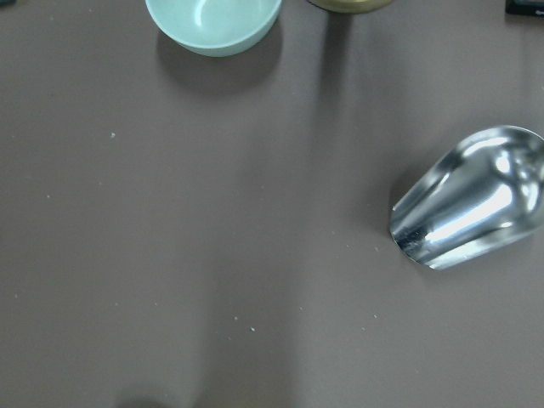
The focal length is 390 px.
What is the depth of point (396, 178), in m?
0.385
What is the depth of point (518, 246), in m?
0.368
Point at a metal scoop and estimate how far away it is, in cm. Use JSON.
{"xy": [467, 199], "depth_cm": 35.1}
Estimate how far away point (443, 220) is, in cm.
35.5
